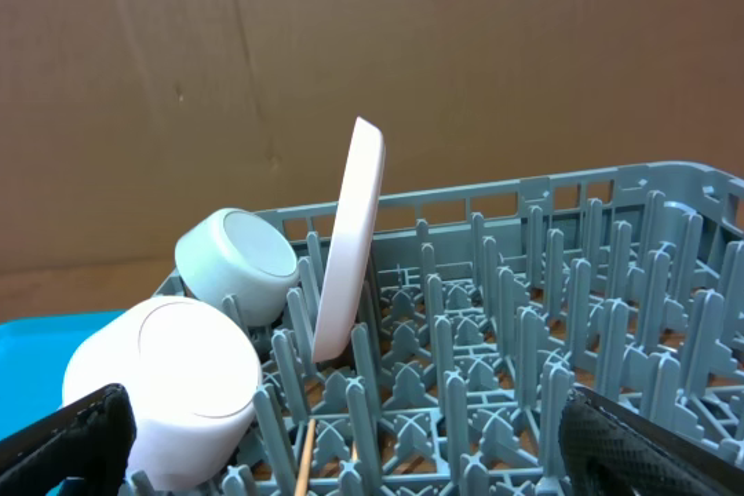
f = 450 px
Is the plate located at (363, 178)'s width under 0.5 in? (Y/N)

N.

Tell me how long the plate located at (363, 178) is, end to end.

5.9 in.

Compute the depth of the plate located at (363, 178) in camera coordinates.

10.4 in.

